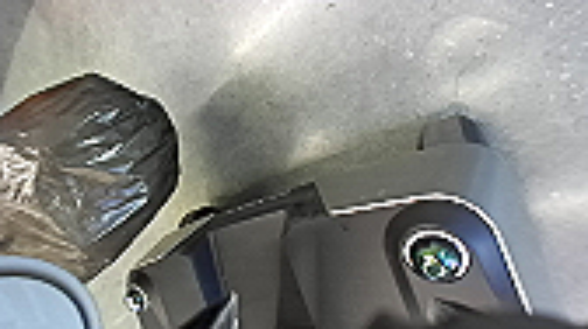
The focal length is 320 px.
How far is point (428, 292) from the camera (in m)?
0.31
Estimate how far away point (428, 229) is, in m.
0.29
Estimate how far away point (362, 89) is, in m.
0.56
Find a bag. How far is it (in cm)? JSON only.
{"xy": [113, 166], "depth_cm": 45.9}
